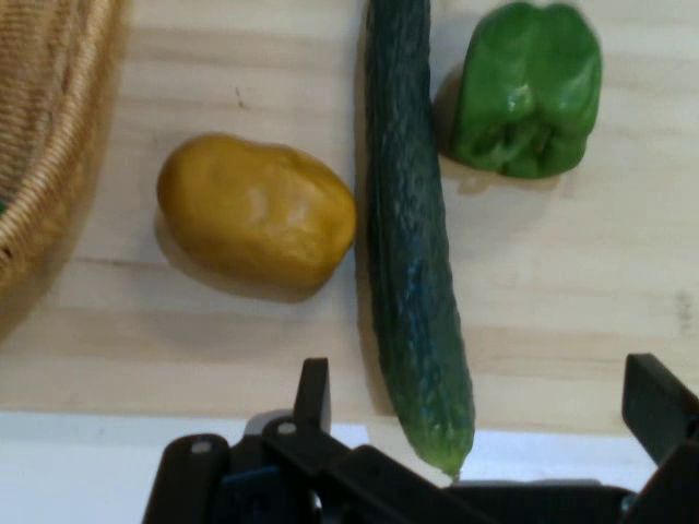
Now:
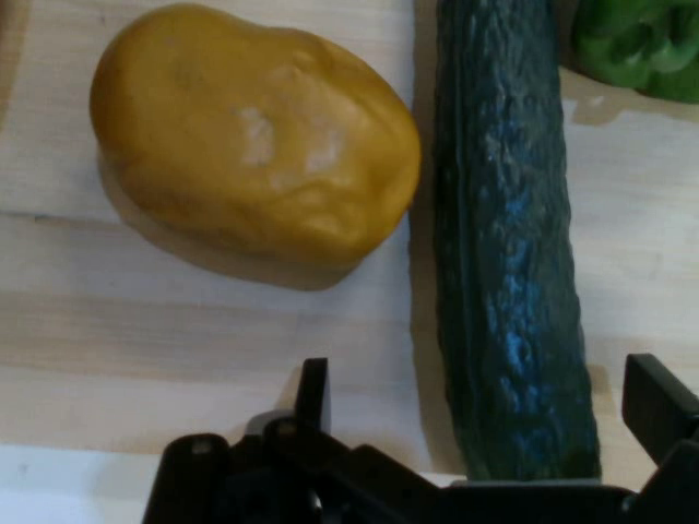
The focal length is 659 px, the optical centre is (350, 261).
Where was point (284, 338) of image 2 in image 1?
[276, 335]
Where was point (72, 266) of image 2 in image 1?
[138, 294]
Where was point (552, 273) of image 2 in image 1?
[434, 279]
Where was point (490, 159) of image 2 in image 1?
[397, 214]
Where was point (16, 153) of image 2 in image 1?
[101, 224]
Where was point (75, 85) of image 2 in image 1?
[138, 180]
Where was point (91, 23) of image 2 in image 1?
[147, 141]
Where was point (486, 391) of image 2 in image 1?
[398, 350]
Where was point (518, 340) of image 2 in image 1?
[415, 318]
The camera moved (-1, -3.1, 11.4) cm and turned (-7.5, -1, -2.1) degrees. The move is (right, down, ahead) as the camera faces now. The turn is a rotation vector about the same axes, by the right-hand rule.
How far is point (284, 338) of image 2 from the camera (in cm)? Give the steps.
Same point in image 1: (276, 335)
Lens distortion: small
Corrected for the turn = (276, 335) rotated by (7.5, 1, 2.1) degrees = (287, 246)
Parallax in y = 246 − 338 = -92 px
Pixels from centre = 246 − 261 = -15 px
Depth = (focal length × move down − pixels from centre × move ahead) ÷ parallax = (659 × (-3.1) − (-15) × 11.4) ÷ (-92) = (-2042.9 − (-171)) ÷ (-92) = -1871.9 ÷ (-92) = 20.3 cm
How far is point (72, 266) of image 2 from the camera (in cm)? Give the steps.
Same point in image 1: (138, 294)
Lens distortion: small
Corrected for the turn = (138, 294) rotated by (7.5, 1, 2.1) degrees = (151, 200)
Parallax in x = 151 − 72 = 79 px
Pixels from centre = 151 − 350 = -199 px
Depth = (focal length × move right − pixels from centre × move ahead) ÷ parallax = (659 × (-1) − (-199) × 11.4) ÷ 79 = (-659 − (-2268.6)) ÷ 79 = 1609.6 ÷ 79 = 20.4 cm
